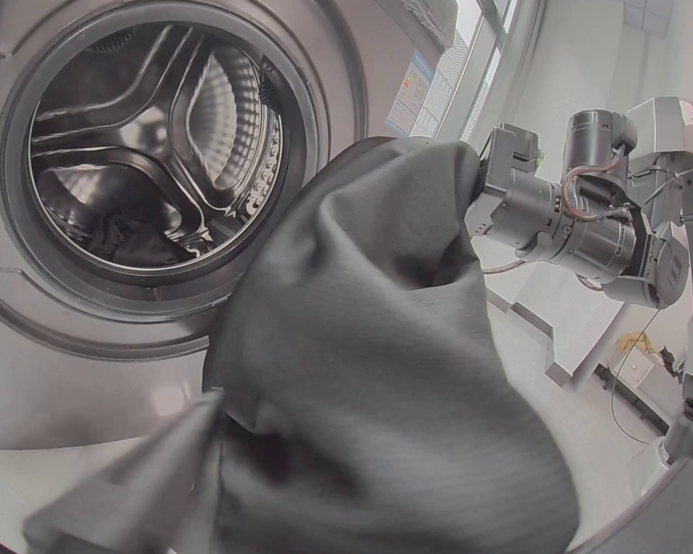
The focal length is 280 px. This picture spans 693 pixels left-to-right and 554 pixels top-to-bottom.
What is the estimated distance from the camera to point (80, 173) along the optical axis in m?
0.325

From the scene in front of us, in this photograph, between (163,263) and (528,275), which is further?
(528,275)

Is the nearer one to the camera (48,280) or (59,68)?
(59,68)

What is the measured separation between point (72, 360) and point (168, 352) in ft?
0.392

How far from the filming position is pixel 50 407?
0.227m

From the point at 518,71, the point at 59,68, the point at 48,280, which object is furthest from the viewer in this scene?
the point at 518,71

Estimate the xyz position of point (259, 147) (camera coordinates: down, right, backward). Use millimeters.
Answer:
(-280, -181, -553)

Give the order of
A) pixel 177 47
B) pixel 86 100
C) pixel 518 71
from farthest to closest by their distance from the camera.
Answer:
1. pixel 518 71
2. pixel 177 47
3. pixel 86 100

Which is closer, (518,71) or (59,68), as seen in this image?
(59,68)

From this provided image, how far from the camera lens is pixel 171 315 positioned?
0.948 feet

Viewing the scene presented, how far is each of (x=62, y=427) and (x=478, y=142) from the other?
242.3 cm

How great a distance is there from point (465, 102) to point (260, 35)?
2055 mm

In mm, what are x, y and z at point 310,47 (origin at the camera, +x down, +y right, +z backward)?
(-225, -26, -225)

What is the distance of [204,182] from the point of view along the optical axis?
50.5 centimetres

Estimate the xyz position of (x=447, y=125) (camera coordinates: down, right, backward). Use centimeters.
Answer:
(-101.3, 73.6, -178.8)

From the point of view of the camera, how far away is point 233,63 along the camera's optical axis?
1.356ft

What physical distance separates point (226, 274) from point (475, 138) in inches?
83.27

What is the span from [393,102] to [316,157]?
135 millimetres

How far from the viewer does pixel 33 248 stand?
0.488 ft

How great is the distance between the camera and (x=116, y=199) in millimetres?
393

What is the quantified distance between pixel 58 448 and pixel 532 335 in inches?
104.74

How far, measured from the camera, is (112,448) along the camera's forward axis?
335mm

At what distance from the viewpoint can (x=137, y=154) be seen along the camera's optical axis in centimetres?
37.3
